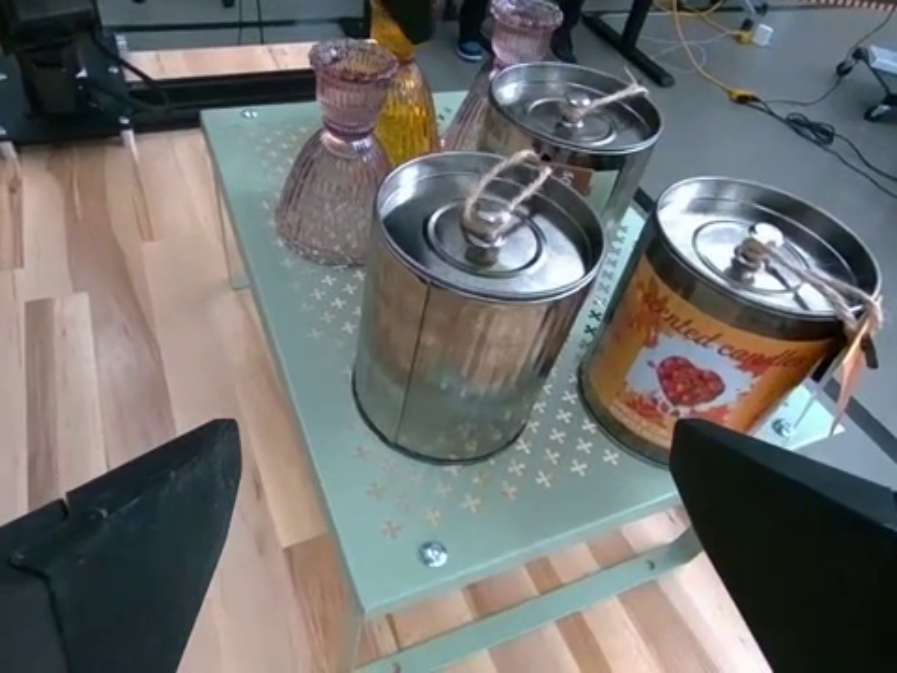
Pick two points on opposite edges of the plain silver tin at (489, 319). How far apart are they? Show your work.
Physical span ~ 7.0 cm
Edge pixels: (367, 273), (561, 347)
Span in pixels = sqrt((561 - 367)**2 + (347 - 273)**2) = 208 px
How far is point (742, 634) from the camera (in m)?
0.355
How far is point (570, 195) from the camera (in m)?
0.207
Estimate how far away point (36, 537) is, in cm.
6.3
